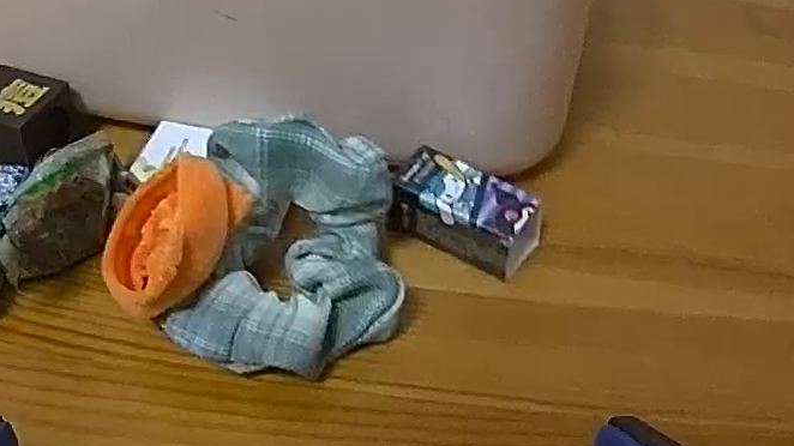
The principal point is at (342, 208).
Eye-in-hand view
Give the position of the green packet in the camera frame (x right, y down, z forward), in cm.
(-8.8, 0.1, 29.6)

